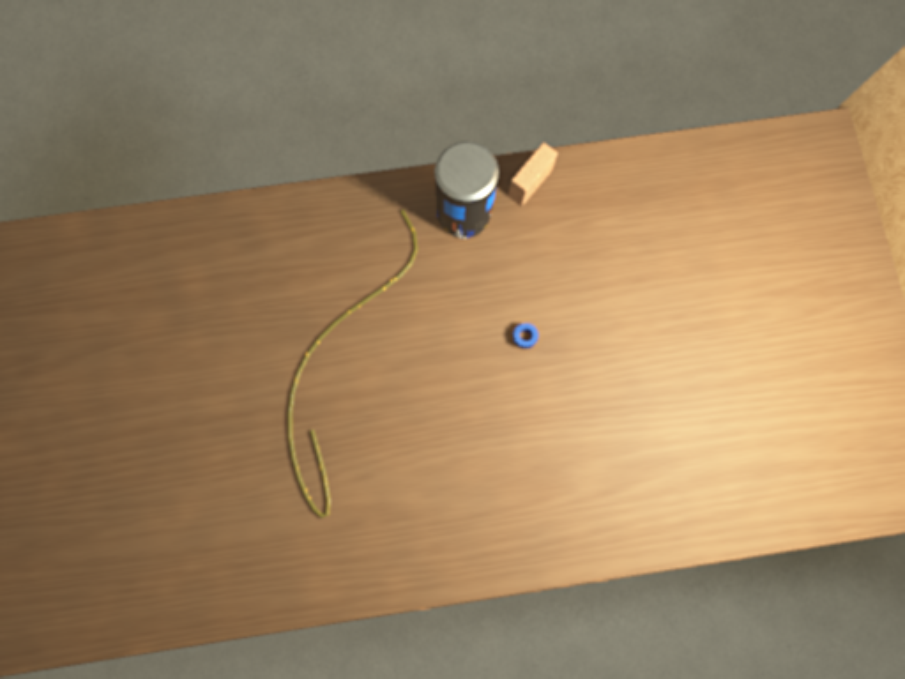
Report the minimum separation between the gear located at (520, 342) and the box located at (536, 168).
14.9 cm
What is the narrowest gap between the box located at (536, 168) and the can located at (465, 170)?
2.6 cm
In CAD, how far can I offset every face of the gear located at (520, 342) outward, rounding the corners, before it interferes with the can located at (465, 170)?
12.2 cm
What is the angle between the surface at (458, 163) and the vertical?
90°
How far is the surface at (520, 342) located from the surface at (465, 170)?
20.4 cm
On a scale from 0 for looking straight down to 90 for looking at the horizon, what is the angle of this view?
11°
